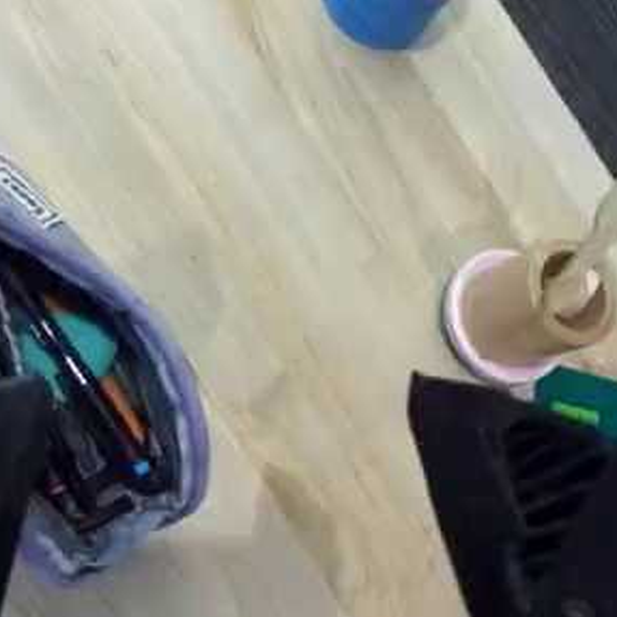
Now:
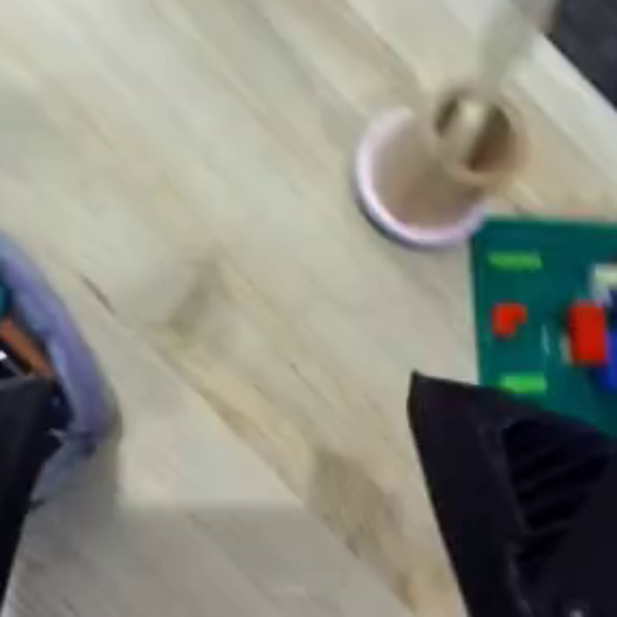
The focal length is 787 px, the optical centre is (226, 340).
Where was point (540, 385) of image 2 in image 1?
hidden
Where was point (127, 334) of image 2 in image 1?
[209, 410]
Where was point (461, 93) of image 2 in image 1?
[575, 257]
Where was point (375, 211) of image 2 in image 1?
[457, 339]
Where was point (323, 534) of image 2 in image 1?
out of view
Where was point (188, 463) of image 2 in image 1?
[242, 547]
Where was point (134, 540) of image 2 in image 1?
[178, 614]
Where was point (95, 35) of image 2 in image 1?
[230, 121]
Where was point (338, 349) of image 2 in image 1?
[400, 464]
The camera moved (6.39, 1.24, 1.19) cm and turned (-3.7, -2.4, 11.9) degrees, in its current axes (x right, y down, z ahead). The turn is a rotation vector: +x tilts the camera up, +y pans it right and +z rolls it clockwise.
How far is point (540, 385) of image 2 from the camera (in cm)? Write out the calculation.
Same point in image 1: hidden, so can't triangulate
Depth by eye ≈ 42.5 cm
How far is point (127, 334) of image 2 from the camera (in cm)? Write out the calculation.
Same point in image 1: (209, 410)
Lens distortion: small
Without the rotation = (209, 410) rotated by (3.7, 2.4, -11.9) degrees = (251, 358)
Shift in x = 251 − 127 = 124 px
Pixels from centre = 251 − 226 = 25 px
Depth = (focal length × move right − pixels from centre × move ahead) ÷ shift = (787 × 6.39 − 25 × 1.19) ÷ 124 = (5028.93 − 29.75) ÷ 124 = 4999.18 ÷ 124 = 40.3 cm
